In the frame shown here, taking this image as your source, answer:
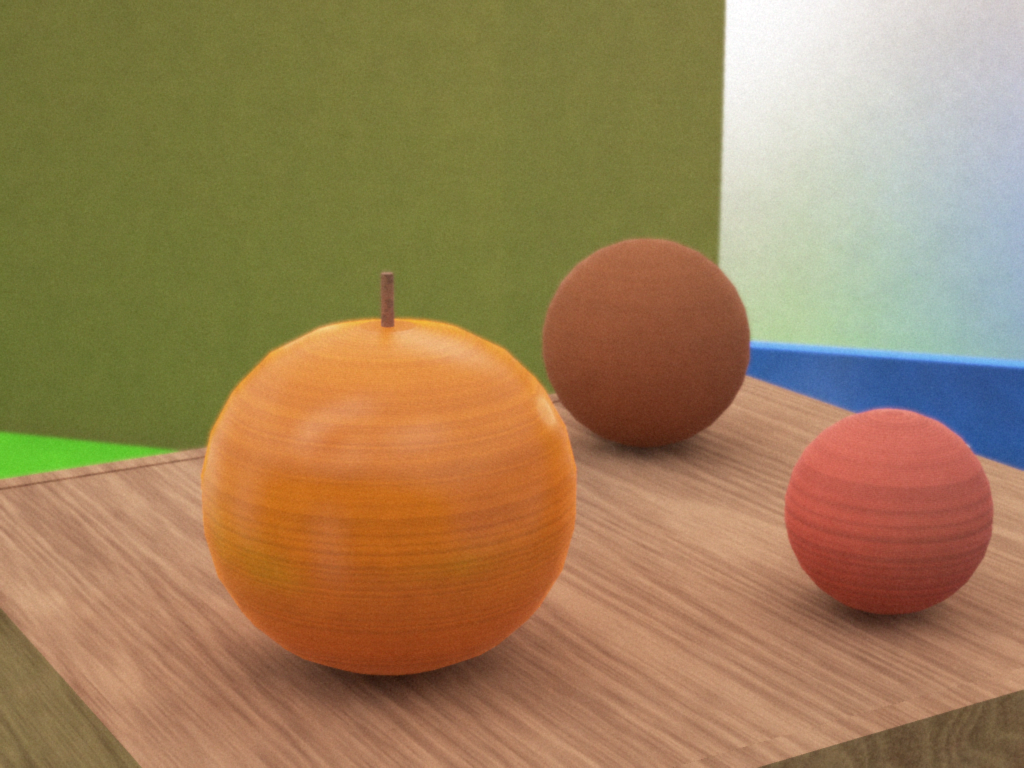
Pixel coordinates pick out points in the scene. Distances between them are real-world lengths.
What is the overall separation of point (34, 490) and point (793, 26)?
8.492 ft

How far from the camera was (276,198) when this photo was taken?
4.48m

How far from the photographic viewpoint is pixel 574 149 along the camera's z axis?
420.6 cm

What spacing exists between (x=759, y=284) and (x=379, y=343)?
273.8 cm

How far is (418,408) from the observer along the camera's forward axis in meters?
0.33

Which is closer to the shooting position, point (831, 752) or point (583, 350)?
point (831, 752)

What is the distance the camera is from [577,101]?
4.18 metres

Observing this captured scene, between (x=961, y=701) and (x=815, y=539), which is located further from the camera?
(x=815, y=539)

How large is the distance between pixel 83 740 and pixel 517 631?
8.9 centimetres

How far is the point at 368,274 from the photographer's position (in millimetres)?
4446

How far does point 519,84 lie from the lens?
13.814 feet

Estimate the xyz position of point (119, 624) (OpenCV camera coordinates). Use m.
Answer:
(-0.081, 0.050, 0.379)

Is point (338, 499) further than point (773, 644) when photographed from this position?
No

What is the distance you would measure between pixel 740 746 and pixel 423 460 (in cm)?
7.6

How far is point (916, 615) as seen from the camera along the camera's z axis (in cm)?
38.4

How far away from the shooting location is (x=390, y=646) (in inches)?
13.01

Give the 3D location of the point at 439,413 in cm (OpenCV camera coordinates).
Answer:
(-1.3, 0.5, 32.5)

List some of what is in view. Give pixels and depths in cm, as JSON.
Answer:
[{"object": "ball", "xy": [646, 342], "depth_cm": 47.2}]
